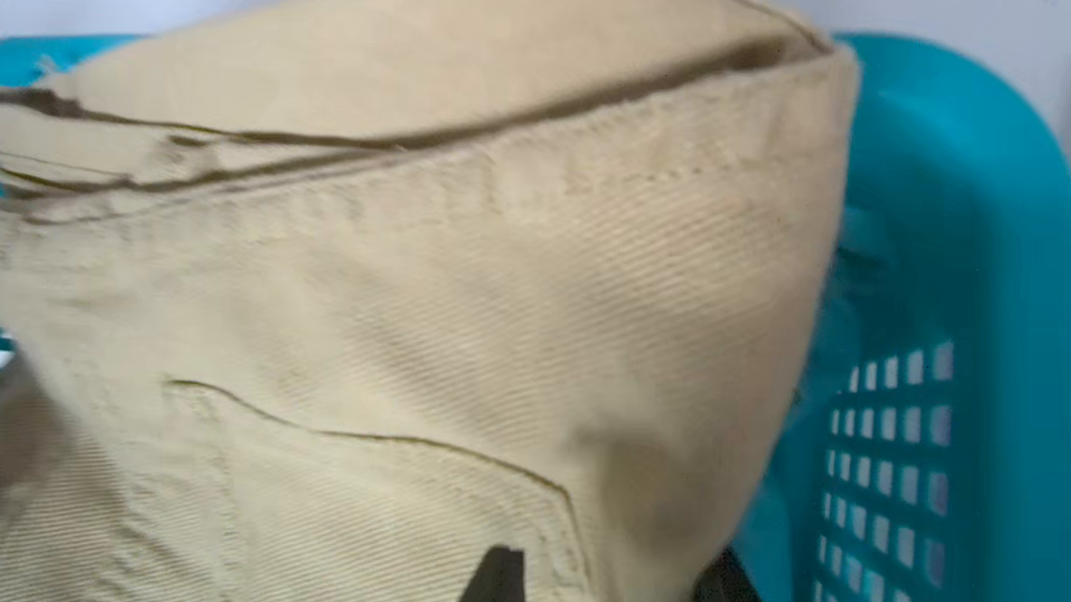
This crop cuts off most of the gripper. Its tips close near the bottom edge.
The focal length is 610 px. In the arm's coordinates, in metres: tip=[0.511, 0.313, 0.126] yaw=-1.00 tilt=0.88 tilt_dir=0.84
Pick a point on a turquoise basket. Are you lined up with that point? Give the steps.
Turquoise basket: at (925, 543)
Spot straight below the gripper: (704, 531)
Offset right in the picture ~ 0.054 m
Offset up in the picture ~ 0.002 m
Picture right, in the arm's axes = (cos(yaw), sin(yaw)) = (cos(-1.00), sin(-1.00)) = (0.540, -0.841)
Picture up, in the arm's axes = (-sin(yaw), cos(yaw)) = (0.841, 0.540)
Move = offset right * picture right + offset up * picture up = 0.054 * (0.540, -0.841) + 0.002 * (0.841, 0.540) = (0.031, -0.044) m
New position = tip + move = (0.511, 0.313) + (0.031, -0.044) = (0.542, 0.269) m
Length of the move = sqrt(0.031**2 + (-0.044)**2) = 0.054 m
Lined up (within 0.02 m)? 0.054 >= 0.02, so no
